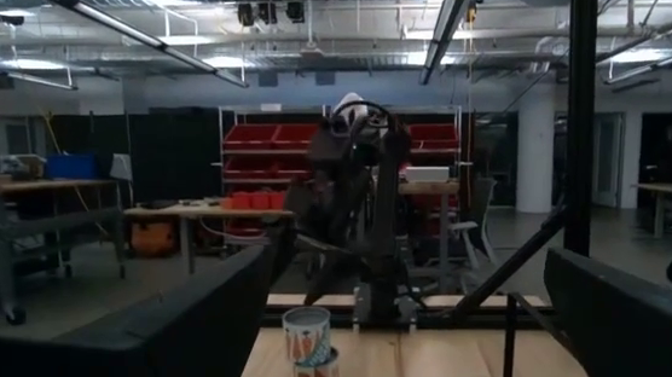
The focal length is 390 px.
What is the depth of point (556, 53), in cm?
465.2
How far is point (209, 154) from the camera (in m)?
3.641
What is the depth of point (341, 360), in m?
0.636
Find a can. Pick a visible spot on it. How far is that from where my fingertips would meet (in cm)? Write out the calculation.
Where the fingertips would meet: pixel (418, 268), depth ≈ 11.0 cm
Can: pixel (305, 319), depth ≈ 55.9 cm
Ahead = object depth - fingertip depth = 55.9 - 11.0 = 44.9 cm
Right of the fingertips ≈ -12.0 cm
Down from the fingertips ≈ 15.1 cm
Distance = √(ahead² + right² + down²) = √(44.9² + (-12.0)² + 15.1²) = 48.9 cm
